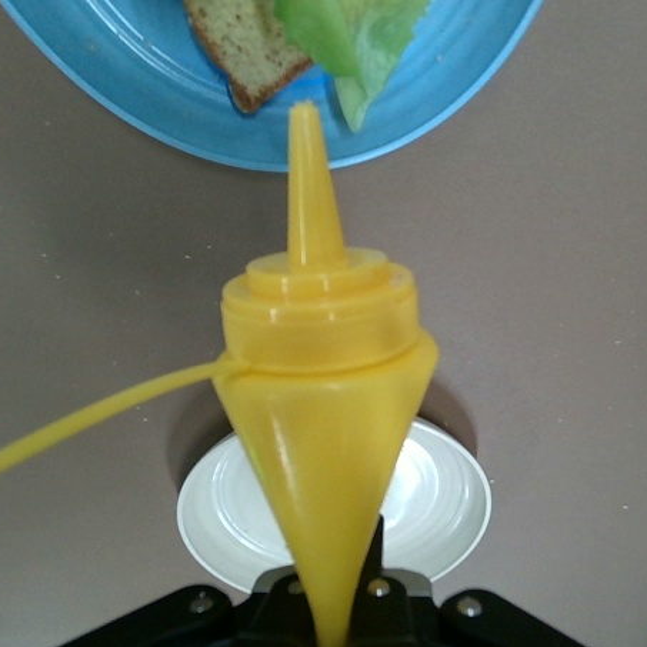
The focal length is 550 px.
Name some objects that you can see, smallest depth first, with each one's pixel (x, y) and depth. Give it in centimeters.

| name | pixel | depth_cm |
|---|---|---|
| green lettuce leaf | [359, 43] | 19.8 |
| bread slice | [244, 39] | 20.4 |
| blue plate | [142, 60] | 21.1 |
| white plate | [436, 507] | 38.1 |

